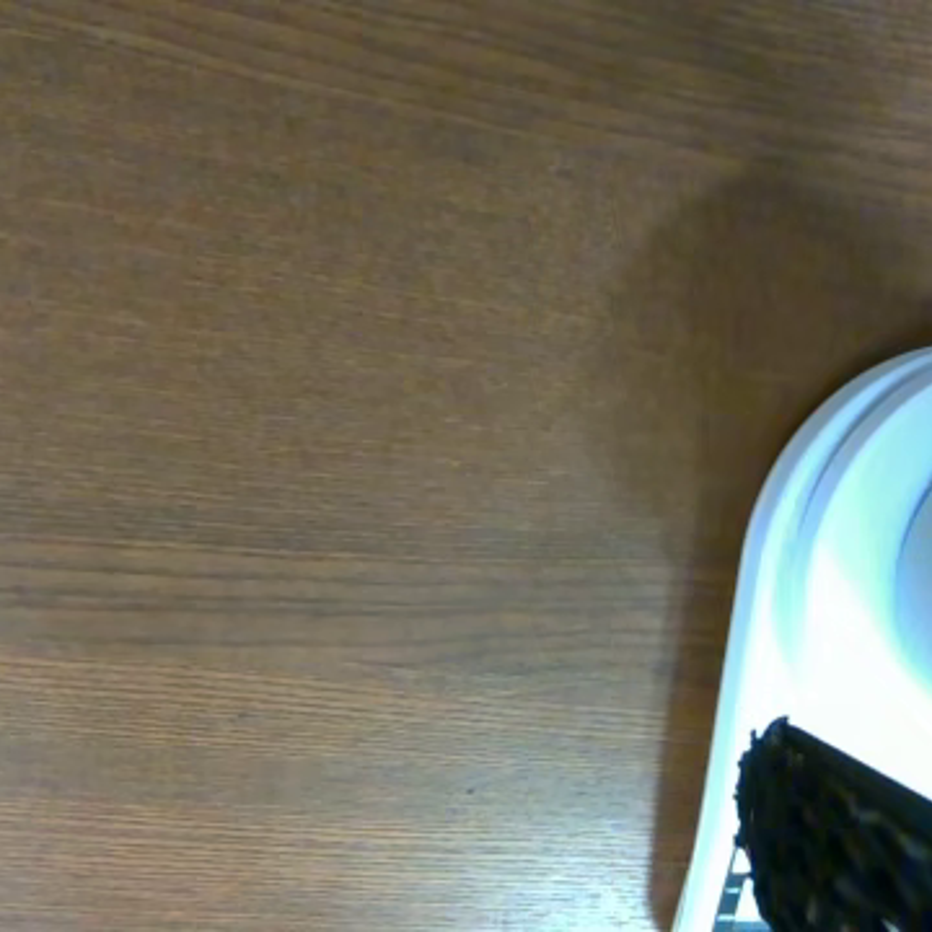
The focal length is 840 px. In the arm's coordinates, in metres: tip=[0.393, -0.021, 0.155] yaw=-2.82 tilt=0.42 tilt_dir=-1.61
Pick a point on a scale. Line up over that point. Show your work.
Scale: at (819, 669)
Spot straight below the gripper: (277, 542)
Error right in the picture ≈ 0.162 m
Error up in the picture ≈ -0.037 m
Picture right, in the arm's axes = (cos(yaw), sin(yaw)) = (cos(-2.82), sin(-2.82)) = (-0.949, -0.316)
Picture up, in the arm's axes = (-sin(yaw), cos(yaw)) = (0.316, -0.949)
Move = error right × picture right + error up × picture up = 0.162 × (-0.949, -0.316) + (-0.037) × (0.316, -0.949) = (-0.165, -0.016) m
New position = tip + move = (0.393, -0.021) + (-0.165, -0.016) = (0.228, -0.037) m
Distance to move = √((-0.165)² + (-0.016)²) = 0.166 m
Lined up before moving (within 0.02 m)? 0.166 ≥ 0.02, so no
